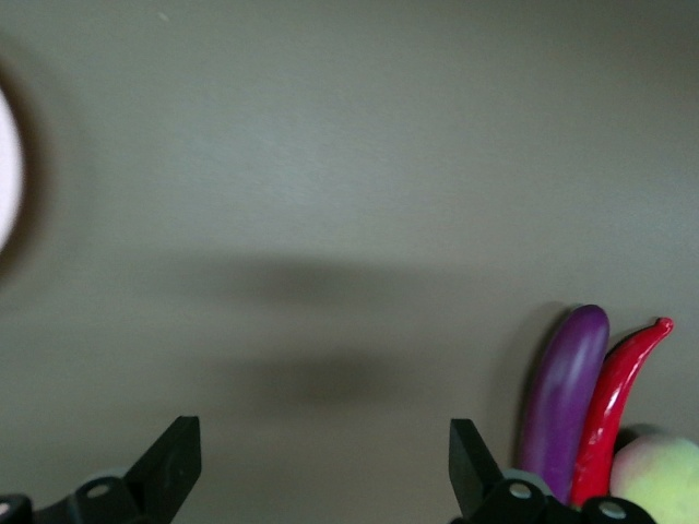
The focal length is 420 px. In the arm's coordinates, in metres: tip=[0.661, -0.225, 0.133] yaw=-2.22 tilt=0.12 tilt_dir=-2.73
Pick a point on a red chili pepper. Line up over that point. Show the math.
Red chili pepper: at (623, 365)
Going straight down, the gripper lands at: (318, 325)
Offset right in the picture ≈ 0.228 m
Offset up in the picture ≈ -0.037 m
Picture right, in the arm's axes = (cos(yaw), sin(yaw)) = (cos(-2.22), sin(-2.22)) = (-0.605, -0.797)
Picture up, in the arm's axes = (-sin(yaw), cos(yaw)) = (0.797, -0.605)
Move = offset right * picture right + offset up * picture up = 0.228 * (-0.605, -0.797) + (-0.037) * (0.797, -0.605) = (-0.167, -0.159) m
Goal = tip + move = (0.661, -0.225) + (-0.167, -0.159) = (0.494, -0.384) m
Distance to move = sqrt((-0.167)^2 + (-0.159)^2) = 0.231 m
Lined up to begin with (within 0.02 m)? 0.231 >= 0.02, so no
